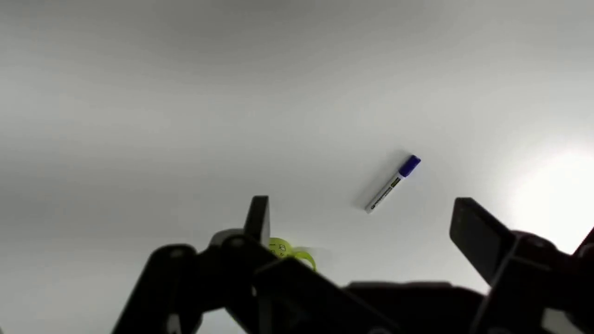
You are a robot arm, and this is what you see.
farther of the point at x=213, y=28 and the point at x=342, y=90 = point at x=342, y=90
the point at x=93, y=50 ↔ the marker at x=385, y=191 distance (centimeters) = 47.7
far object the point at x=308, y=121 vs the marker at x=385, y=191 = marker at x=385, y=191
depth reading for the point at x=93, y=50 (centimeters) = 42.2
